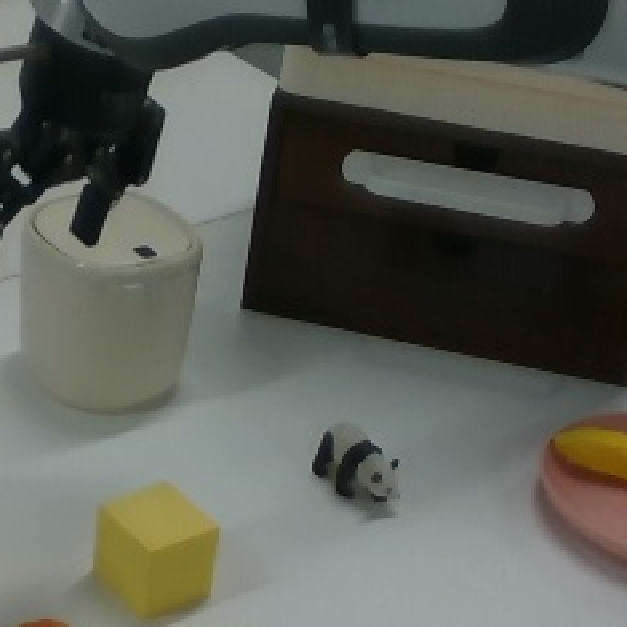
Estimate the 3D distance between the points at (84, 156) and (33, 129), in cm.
5.1
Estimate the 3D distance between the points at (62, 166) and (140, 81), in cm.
7.1
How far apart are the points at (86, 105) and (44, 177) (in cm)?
5.8
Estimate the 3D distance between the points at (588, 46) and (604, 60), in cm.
1.1
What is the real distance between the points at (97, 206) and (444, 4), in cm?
40.0
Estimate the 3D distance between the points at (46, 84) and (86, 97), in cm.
2.4
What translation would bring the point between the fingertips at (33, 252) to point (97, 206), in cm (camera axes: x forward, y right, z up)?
0.9, 4.0, 3.0
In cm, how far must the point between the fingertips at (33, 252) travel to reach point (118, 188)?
6.7
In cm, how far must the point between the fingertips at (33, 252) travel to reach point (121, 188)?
6.9
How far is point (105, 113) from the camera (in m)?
0.923
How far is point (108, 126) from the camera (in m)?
0.930
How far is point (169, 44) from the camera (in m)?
0.747
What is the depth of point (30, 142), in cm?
93.8
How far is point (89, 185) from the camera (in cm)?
103.6
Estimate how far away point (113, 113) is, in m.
0.925
